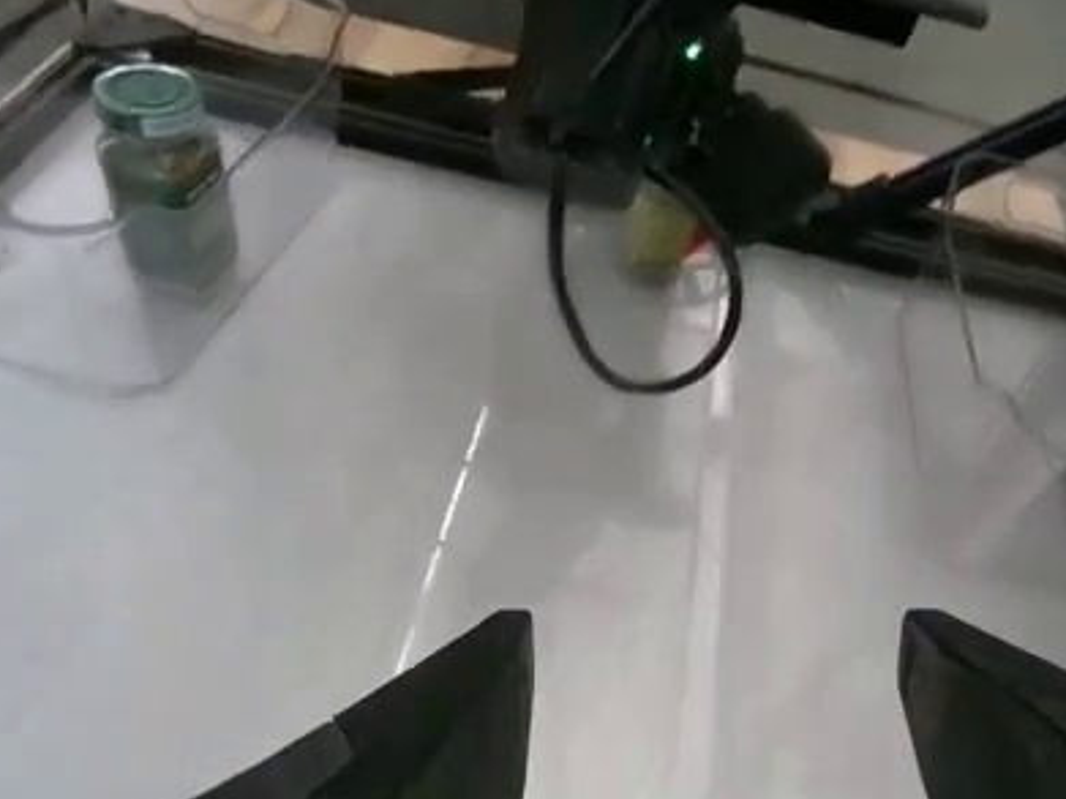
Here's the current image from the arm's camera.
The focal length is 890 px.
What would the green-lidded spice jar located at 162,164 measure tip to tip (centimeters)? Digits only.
10.4
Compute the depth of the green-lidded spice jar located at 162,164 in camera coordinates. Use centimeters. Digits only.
41.7
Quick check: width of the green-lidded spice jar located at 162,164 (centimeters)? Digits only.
5.4
